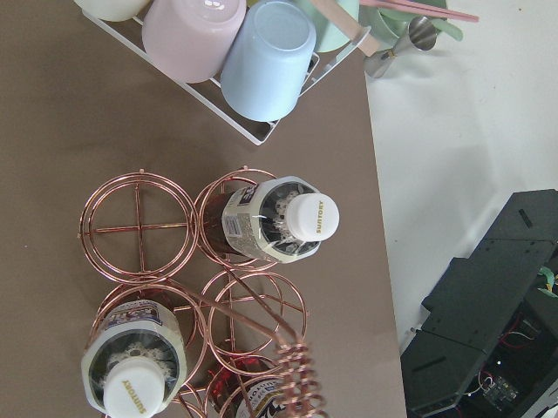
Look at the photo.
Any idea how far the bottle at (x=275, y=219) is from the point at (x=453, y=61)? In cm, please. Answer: 58.5
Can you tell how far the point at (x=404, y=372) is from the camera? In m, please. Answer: 0.570
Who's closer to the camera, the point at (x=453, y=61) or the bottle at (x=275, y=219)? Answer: bottle at (x=275, y=219)
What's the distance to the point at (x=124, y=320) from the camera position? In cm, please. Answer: 25.5
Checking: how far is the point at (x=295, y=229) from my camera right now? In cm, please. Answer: 24.9
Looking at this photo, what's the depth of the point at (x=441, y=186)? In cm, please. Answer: 67.4
